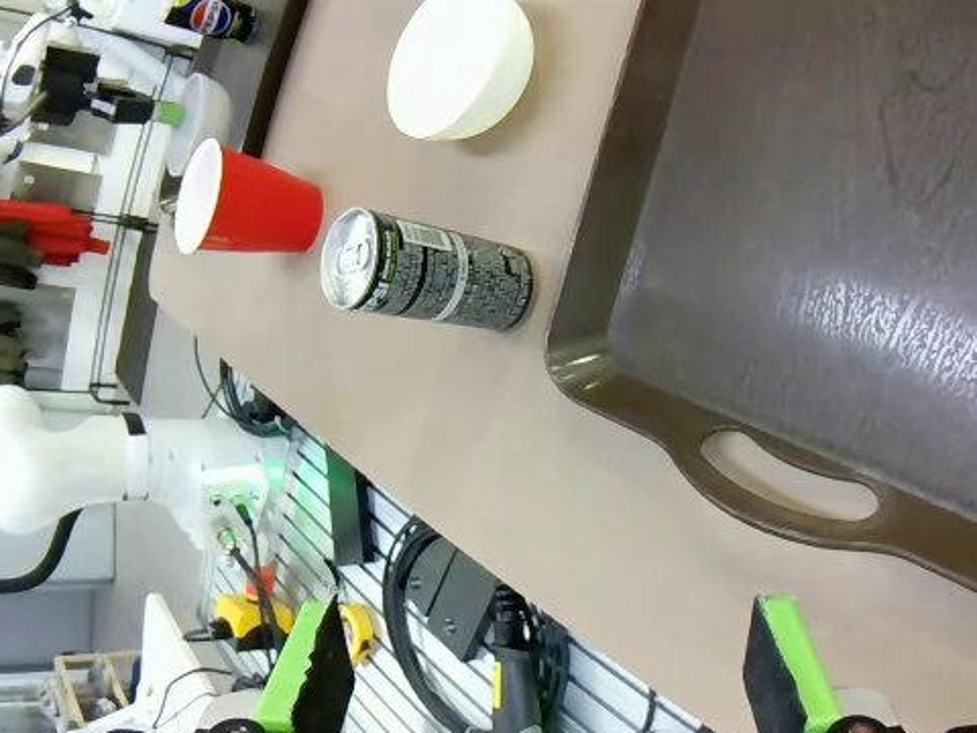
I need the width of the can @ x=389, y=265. 5 centimetres.
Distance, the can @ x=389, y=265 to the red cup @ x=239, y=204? 27 centimetres.
